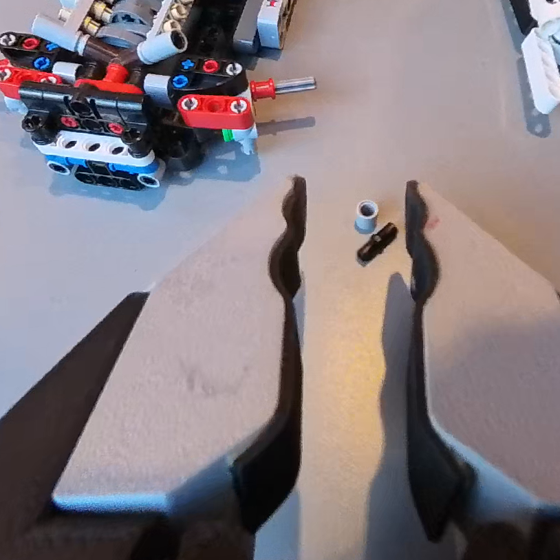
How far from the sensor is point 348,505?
156 millimetres

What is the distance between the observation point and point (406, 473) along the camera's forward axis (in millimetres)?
157

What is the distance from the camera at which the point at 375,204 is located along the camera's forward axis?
0.19 meters

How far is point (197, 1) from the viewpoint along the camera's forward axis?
20.2cm

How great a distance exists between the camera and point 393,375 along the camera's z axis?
16.8 centimetres

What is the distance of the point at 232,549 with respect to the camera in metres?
0.06

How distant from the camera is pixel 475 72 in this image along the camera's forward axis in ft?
0.69

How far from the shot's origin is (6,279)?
19.6cm

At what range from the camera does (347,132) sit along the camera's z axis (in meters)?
0.20
